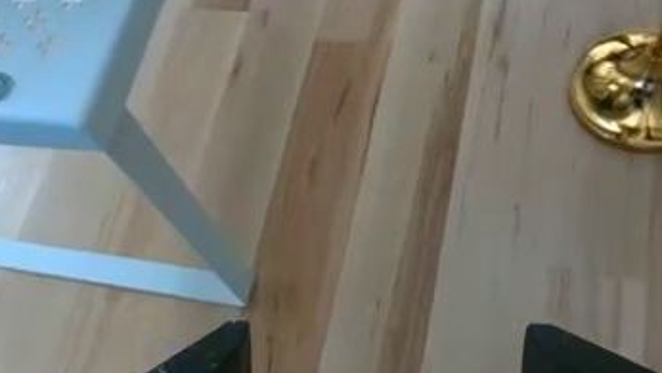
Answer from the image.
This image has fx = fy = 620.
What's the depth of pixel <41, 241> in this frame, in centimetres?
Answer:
The depth is 32.8 cm.
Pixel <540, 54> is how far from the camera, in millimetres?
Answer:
About 325 mm from the camera.
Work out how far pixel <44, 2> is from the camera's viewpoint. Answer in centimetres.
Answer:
I'd estimate 17.7 cm.
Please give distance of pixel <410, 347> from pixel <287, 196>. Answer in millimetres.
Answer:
The distance is about 98 mm.
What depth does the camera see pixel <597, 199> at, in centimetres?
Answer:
I'd estimate 28.2 cm.
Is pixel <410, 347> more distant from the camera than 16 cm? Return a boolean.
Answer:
true
